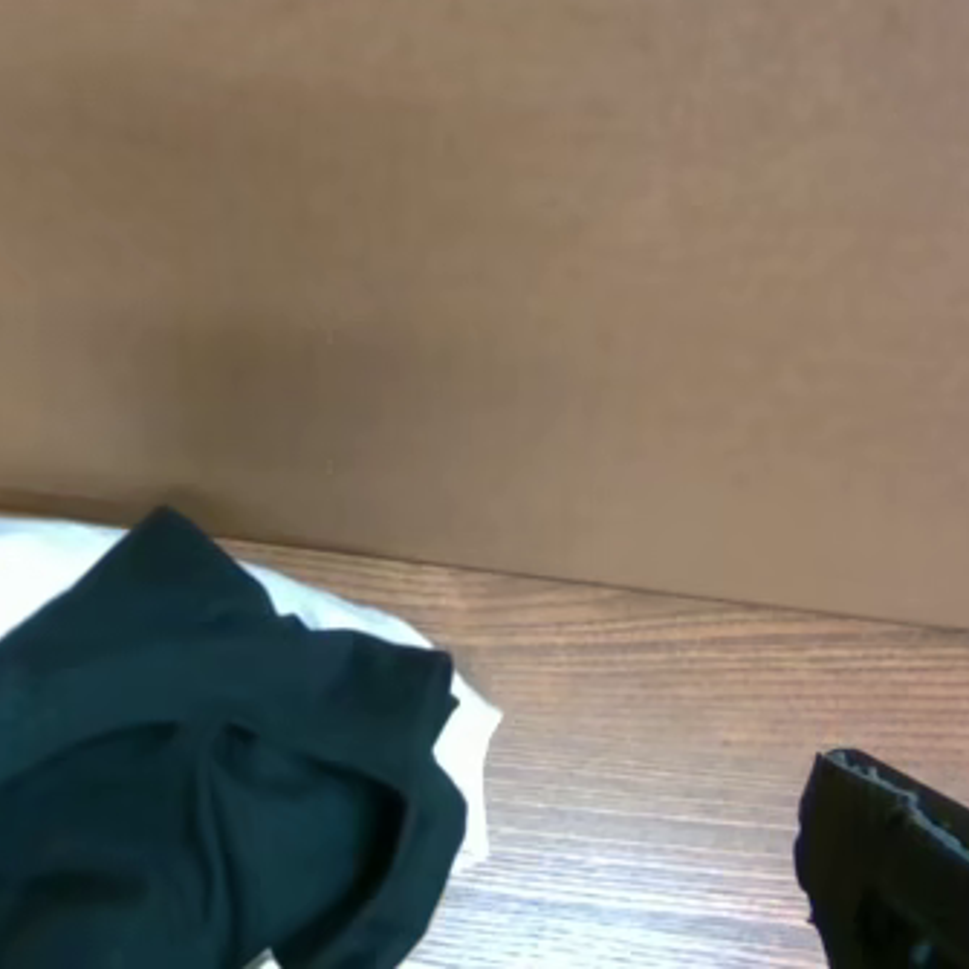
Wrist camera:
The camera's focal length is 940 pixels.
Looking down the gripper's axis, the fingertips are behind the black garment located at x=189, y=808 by 6.7 in.
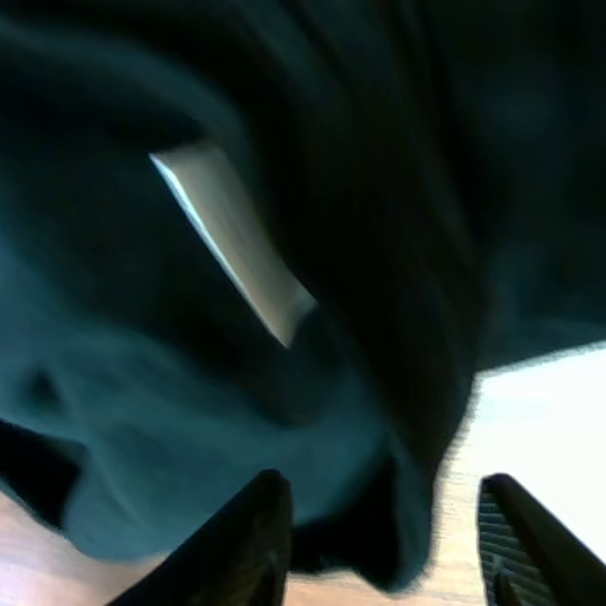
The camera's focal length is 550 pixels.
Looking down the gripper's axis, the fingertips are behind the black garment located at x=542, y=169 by 1.1 in.
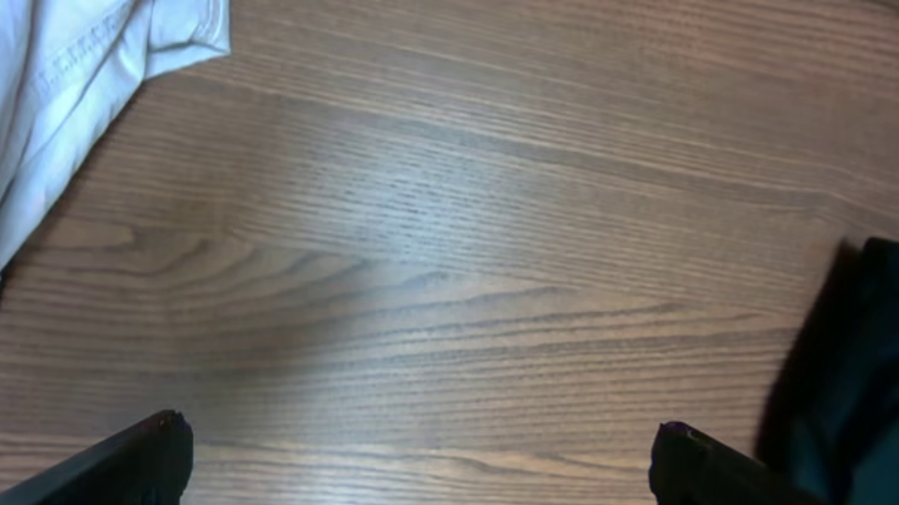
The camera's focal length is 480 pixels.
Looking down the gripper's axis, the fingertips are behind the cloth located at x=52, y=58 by 5.9 in.
